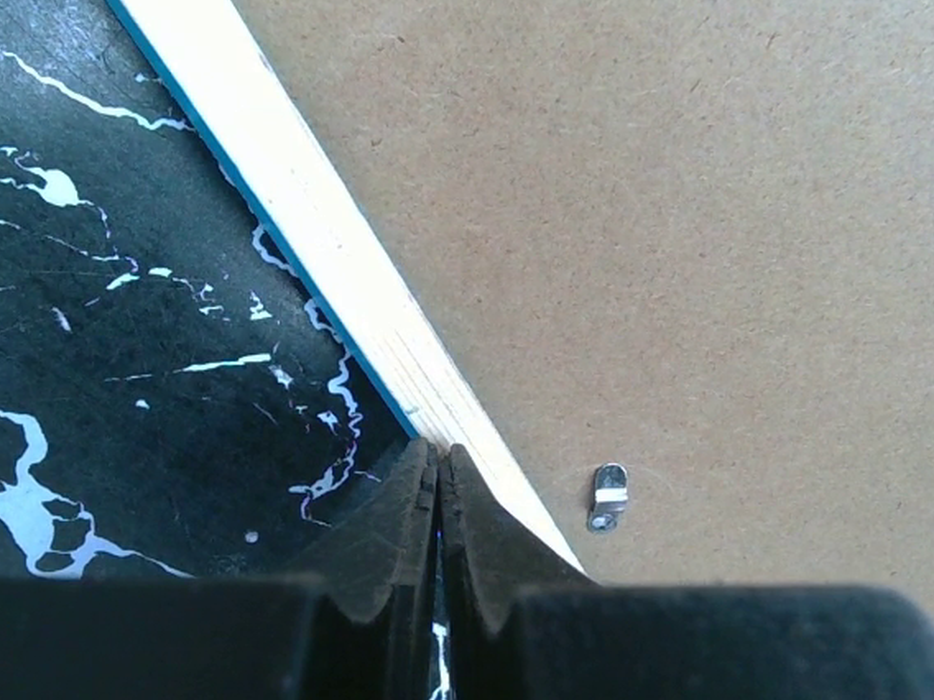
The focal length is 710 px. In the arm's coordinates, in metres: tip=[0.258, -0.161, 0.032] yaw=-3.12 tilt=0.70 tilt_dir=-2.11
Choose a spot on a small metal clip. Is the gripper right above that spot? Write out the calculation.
Small metal clip: at (612, 500)
Going straight down, the gripper lands at: (412, 430)
Error right in the image ≈ 0.061 m
Error up in the image ≈ -0.032 m
Image right, in the arm's axes = (cos(yaw), sin(yaw)) = (cos(-3.12), sin(-3.12)) = (-1.000, -0.022)
Image up, in the arm's axes = (-sin(yaw), cos(yaw)) = (0.022, -1.000)
Move = error right · image right + error up · image up = 0.061 · (-1.000, -0.022) + (-0.032) · (0.022, -1.000) = (-0.062, 0.031) m
New position = tip + move = (0.258, -0.161) + (-0.062, 0.031) = (0.196, -0.130) m
Length of the move = √((-0.062)² + 0.031²) = 0.069 m
Lined up (within 0.02 m)? 0.069 ≥ 0.02, so no
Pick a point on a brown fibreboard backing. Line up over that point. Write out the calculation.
Brown fibreboard backing: at (758, 193)
Going straight down, the gripper lands at: (412, 430)
Error right in the image ≈ 0.087 m
Error up in the image ≈ 0.051 m
Image right, in the arm's axes = (cos(yaw), sin(yaw)) = (cos(-3.12), sin(-3.12)) = (-1.000, -0.022)
Image up, in the arm's axes = (-sin(yaw), cos(yaw)) = (0.022, -1.000)
Move = error right · image right + error up · image up = 0.087 · (-1.000, -0.022) + 0.051 · (0.022, -1.000) = (-0.086, -0.053) m
New position = tip + move = (0.258, -0.161) + (-0.086, -0.053) = (0.172, -0.214) m
Length of the move = √((-0.086)² + (-0.053)²) = 0.101 m
Lined up before moving (within 0.02 m)? 0.101 ≥ 0.02, so no
